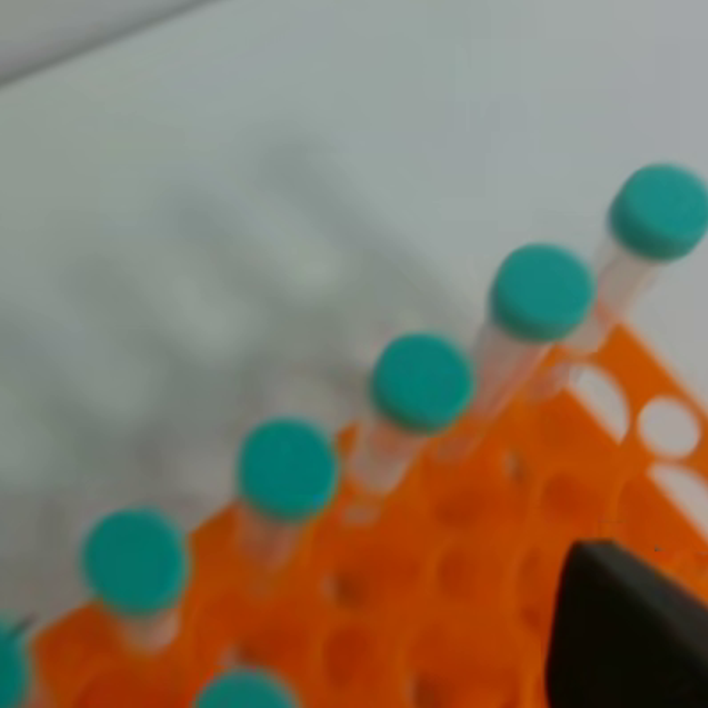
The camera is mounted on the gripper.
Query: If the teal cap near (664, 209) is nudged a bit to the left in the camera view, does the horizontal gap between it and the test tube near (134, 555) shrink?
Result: yes
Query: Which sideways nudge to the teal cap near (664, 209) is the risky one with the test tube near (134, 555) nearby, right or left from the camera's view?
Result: left
